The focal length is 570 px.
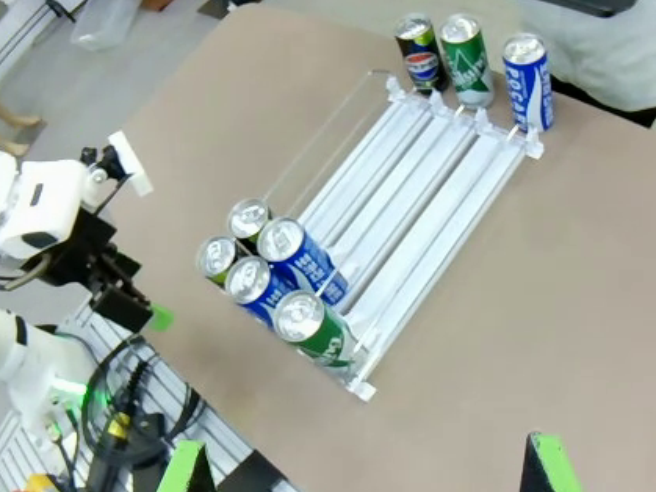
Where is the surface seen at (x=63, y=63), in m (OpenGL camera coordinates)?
(-1.730, 1.184, -3.314)

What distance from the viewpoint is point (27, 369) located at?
0.851 m

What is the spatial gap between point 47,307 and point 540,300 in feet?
7.330

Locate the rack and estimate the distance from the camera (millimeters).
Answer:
[420,180], 719 millimeters

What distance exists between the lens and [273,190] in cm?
81.4

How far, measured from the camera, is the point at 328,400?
25.11 inches

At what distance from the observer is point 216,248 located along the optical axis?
63.6 cm

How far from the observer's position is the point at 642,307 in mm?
544

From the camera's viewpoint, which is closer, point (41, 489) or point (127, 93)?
point (41, 489)

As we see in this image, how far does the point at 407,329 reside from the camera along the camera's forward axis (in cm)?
64.0

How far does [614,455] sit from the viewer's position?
48.9 cm

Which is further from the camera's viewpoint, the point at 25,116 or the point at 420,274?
the point at 25,116

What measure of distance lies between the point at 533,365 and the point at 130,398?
668 mm

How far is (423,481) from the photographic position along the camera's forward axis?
1.816ft

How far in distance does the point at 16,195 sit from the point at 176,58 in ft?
8.379

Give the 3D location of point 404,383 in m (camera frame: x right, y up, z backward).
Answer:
(0.083, -0.151, -0.613)

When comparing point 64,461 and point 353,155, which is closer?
point 353,155

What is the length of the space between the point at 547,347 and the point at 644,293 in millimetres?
124
